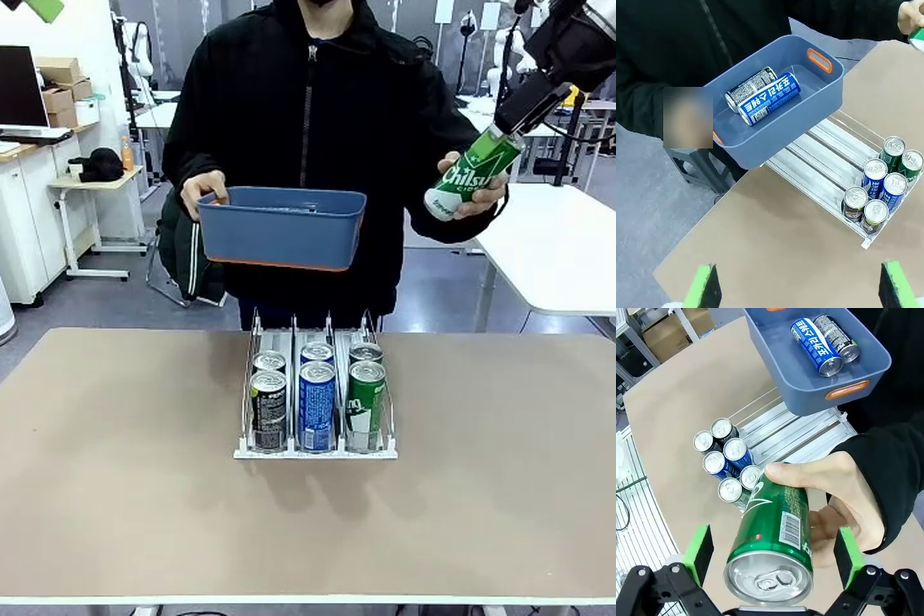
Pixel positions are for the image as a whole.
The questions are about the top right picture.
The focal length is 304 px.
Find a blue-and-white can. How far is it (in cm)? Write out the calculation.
Position in the image: (769, 101)
Opposite edges: (742, 116), (796, 79)
Span in pixels = √((796 − 742)² + (116 − 79)²) = 65 px
Physical span ≈ 13.5 cm
Depth = focal length × physical span / span in pixels = 304 × 13.5 / 65 = 63.1 cm
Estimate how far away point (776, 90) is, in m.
0.60
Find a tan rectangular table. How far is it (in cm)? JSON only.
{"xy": [782, 249], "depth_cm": 73.6}
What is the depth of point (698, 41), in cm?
59.8
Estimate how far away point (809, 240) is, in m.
0.74
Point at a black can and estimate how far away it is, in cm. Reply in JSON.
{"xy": [750, 90], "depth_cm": 61.4}
